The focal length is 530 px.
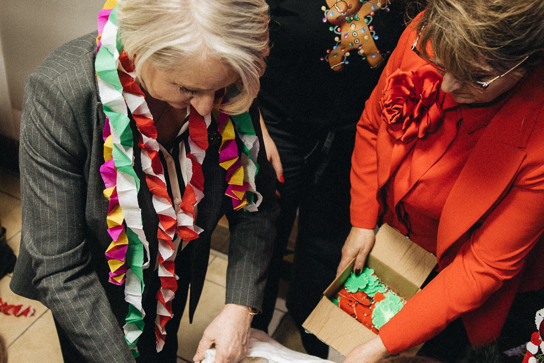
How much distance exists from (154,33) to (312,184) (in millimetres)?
1088

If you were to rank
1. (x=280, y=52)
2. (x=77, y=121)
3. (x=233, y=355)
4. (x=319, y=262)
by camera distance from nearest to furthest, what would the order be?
(x=77, y=121) < (x=233, y=355) < (x=280, y=52) < (x=319, y=262)

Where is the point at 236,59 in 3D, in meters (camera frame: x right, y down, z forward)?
(-0.07, -0.25, 1.13)

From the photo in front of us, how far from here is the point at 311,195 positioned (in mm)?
2083

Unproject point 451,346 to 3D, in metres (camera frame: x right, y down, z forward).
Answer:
(0.63, 0.58, 1.79)

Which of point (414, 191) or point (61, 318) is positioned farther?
point (414, 191)

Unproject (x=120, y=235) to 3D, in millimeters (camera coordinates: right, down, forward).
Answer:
(-363, 131, 1274)

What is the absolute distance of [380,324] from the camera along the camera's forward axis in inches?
61.4

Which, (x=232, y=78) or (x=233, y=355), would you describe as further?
(x=233, y=355)

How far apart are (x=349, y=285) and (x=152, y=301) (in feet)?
2.01

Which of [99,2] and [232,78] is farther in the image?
[99,2]

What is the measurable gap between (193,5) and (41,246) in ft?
2.07

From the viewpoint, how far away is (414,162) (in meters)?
1.48

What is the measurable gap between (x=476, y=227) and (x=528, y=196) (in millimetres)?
178

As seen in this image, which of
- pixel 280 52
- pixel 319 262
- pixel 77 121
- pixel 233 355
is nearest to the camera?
pixel 77 121

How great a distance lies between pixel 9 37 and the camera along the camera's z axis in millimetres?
2835

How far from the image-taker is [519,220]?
1.30 meters

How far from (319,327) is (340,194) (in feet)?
2.08

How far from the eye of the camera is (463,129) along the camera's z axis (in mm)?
1404

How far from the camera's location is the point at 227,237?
9.70 feet

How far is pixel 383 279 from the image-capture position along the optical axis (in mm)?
1684

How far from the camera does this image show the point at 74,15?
8.58 feet

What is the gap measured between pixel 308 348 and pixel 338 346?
0.85 meters
